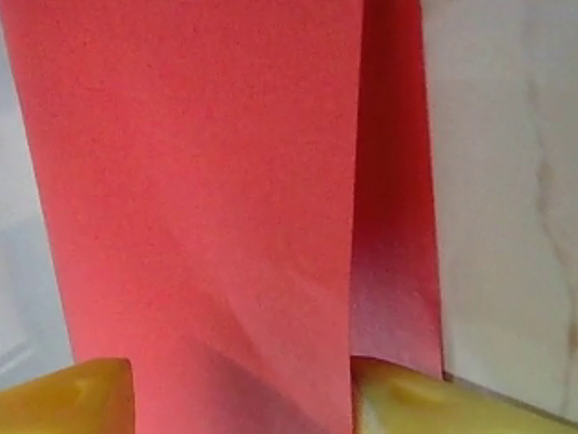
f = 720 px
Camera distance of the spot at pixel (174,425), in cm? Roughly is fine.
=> 15 cm
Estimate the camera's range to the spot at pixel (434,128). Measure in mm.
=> 74 mm
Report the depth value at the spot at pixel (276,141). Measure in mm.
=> 92 mm
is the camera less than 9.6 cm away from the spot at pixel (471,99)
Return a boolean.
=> true
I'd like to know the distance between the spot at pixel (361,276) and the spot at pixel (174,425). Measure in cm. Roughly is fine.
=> 8 cm
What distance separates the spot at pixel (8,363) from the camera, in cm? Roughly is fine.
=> 30 cm
